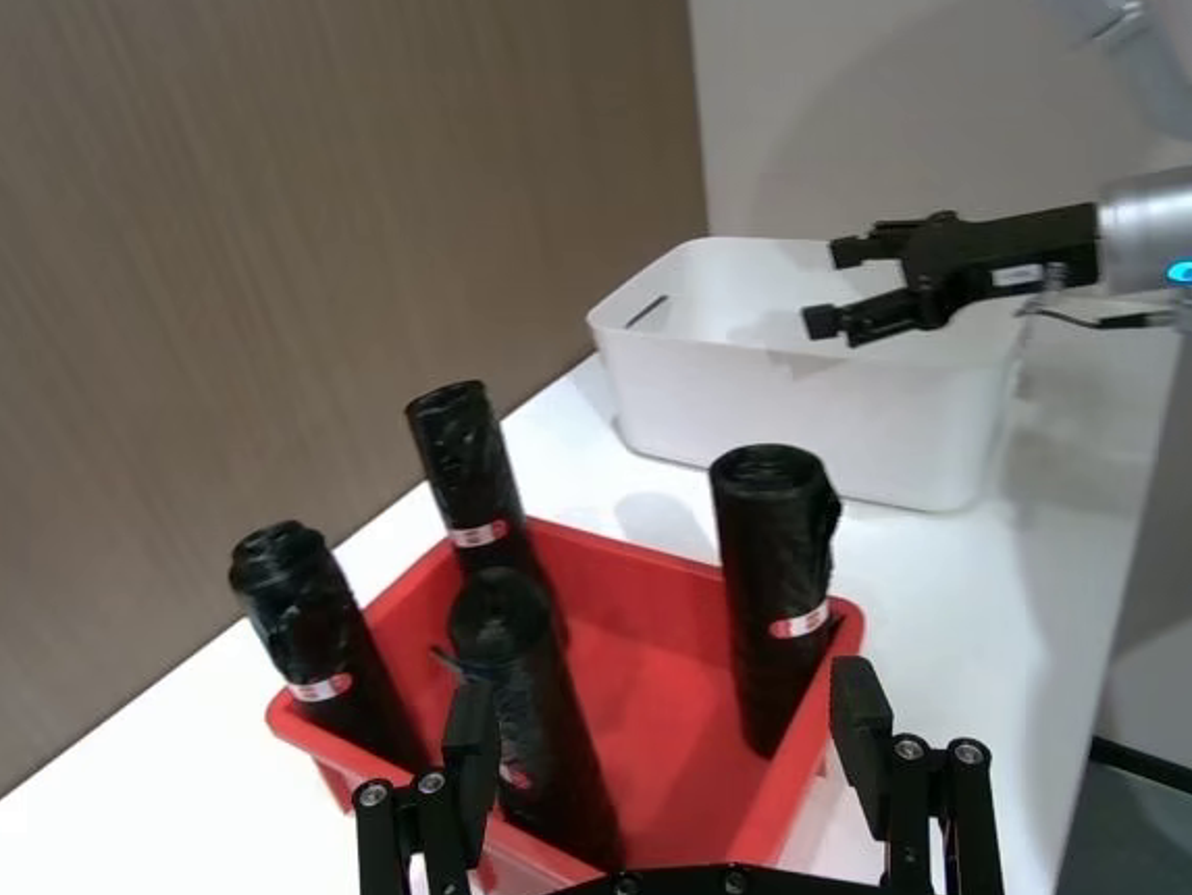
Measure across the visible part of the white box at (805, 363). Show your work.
True span: about 29.1 cm
Edges: (587, 317), (1004, 406)
Apparent span = sqrt((1004 - 587)^2 + (406 - 317)^2) = 426 px
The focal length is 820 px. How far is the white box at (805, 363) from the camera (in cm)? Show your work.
Distance = focal length * true span / apparent span = 820 * 29.1 / 426 = 56.0 cm
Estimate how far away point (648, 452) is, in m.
0.644
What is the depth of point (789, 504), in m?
0.322
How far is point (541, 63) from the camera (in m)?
0.691
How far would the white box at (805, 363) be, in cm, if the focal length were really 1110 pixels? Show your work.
Distance = focal length * true span / apparent span = 1110 * 29.1 / 426 = 75.8 cm
